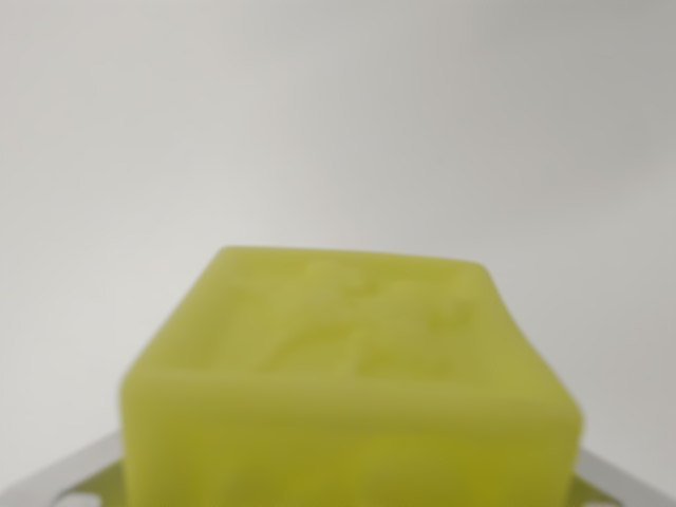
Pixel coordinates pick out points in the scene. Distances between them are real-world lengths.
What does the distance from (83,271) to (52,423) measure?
123 mm

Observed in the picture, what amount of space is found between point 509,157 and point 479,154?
0.063 ft

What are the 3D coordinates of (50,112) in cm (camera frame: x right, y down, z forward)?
(-18.0, -8.7, 32.8)

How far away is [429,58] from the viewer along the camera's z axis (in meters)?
0.320

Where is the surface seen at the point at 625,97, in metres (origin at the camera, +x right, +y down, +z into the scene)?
(0.168, -0.095, 0.325)

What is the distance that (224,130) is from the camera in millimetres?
330

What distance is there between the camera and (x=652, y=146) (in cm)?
33.3

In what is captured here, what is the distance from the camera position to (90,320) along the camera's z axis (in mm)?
367

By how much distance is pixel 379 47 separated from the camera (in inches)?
12.50

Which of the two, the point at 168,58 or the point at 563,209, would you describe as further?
the point at 563,209

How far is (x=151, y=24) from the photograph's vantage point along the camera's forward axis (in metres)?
0.314

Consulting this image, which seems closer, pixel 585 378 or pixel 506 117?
pixel 506 117

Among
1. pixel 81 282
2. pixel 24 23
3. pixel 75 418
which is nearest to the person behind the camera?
pixel 24 23

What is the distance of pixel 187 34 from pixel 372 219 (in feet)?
0.511

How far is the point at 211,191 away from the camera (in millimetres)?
341

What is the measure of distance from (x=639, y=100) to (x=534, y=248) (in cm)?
10.7

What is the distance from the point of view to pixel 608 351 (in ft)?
1.226

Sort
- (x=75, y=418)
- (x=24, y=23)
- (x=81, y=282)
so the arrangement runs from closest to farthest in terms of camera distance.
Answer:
(x=24, y=23) → (x=81, y=282) → (x=75, y=418)

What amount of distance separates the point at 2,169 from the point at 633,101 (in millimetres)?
391

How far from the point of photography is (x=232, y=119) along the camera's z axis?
32.8cm

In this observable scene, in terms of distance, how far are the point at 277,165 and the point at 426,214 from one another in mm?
101

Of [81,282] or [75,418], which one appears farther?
[75,418]

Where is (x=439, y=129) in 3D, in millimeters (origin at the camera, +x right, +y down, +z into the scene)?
(58, -78, 331)
